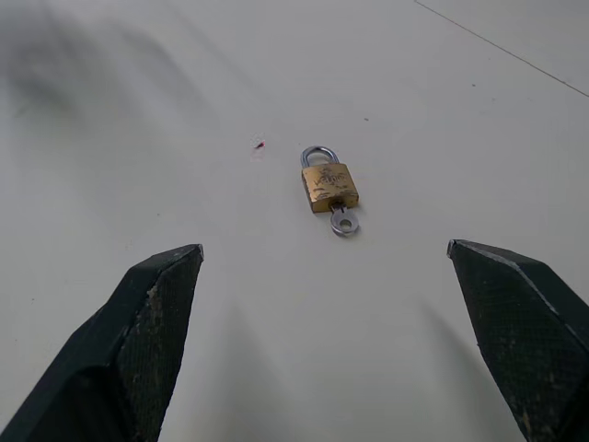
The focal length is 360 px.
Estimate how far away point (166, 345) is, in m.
0.08
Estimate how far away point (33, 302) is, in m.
0.15
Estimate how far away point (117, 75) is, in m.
0.25
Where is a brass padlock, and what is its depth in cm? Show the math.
Location: (329, 188)
Endpoints: (308, 196), (353, 183)
Size in pixels = sqrt((353 - 308)**2 + (196 - 183)**2) = 47 px
True size ~ 2.4 cm
Distance from the camera = focal length * true size / size in pixels = 360 * 2.4 / 47 = 18.4 cm
